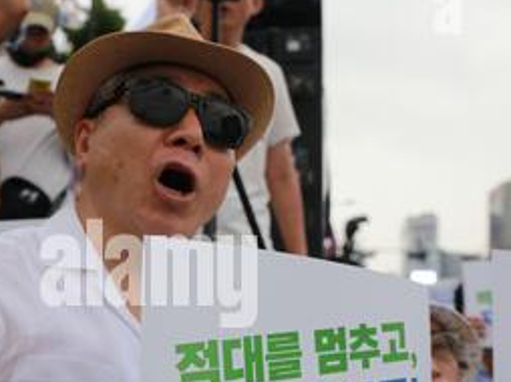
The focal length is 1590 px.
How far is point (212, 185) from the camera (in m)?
2.188
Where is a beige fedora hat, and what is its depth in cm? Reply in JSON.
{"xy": [161, 51], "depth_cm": 221.3}
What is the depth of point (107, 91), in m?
2.228
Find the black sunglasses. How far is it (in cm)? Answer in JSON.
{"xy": [174, 107], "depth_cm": 215.0}
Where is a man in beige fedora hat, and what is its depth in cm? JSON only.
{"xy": [67, 378], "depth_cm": 202.3}
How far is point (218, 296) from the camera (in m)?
1.900
